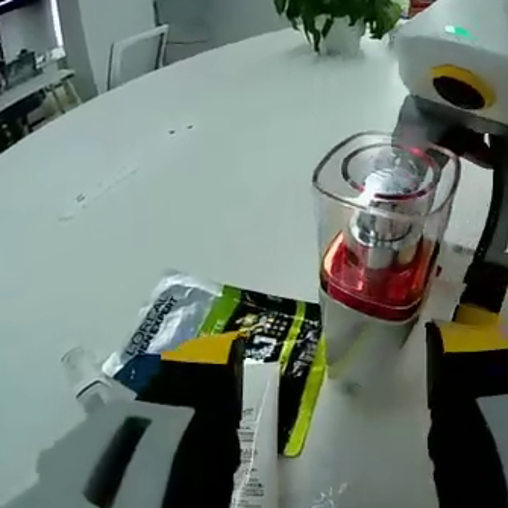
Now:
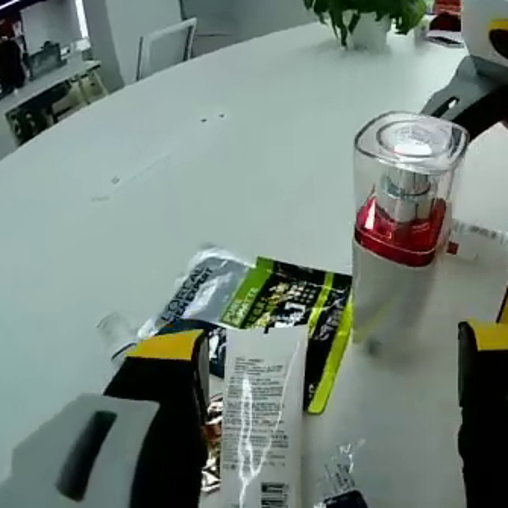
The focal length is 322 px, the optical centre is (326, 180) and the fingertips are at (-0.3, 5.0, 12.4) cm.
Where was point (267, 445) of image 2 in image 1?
[241, 493]
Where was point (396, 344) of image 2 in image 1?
[377, 387]
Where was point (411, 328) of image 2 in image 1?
[391, 372]
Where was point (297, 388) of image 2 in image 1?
[271, 431]
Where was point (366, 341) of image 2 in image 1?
[343, 381]
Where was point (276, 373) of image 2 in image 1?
[247, 418]
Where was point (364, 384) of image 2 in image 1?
[343, 425]
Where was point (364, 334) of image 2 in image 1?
[340, 371]
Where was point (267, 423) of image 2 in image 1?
[239, 471]
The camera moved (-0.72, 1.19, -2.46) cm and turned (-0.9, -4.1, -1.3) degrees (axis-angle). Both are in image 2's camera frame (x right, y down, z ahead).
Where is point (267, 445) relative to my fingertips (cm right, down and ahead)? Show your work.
Match in image 1: (241, 493)
Lens distortion: too large to triangulate
Estimated depth ≈ 12.9 cm
Right of the camera ≈ -3.2 cm
Down from the camera ≈ 14.5 cm
Offset = (right, down, depth) − fingertips = (-3.2, 14.5, 12.9) − (-0.3, 5.0, 12.4) = (-2.9, 9.5, 0.5) cm
Between the fingers? no
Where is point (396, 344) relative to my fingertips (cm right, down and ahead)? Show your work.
Match in image 1: (377, 387)
Lens distortion: too large to triangulate
Estimated depth ≈ 17.0 cm
Right of the camera ≈ 4.2 cm
Down from the camera ≈ 9.8 cm
Offset = (right, down, depth) − fingertips = (4.2, 9.8, 17.0) − (-0.3, 5.0, 12.4) = (4.5, 4.8, 4.6) cm
Between the fingers? no
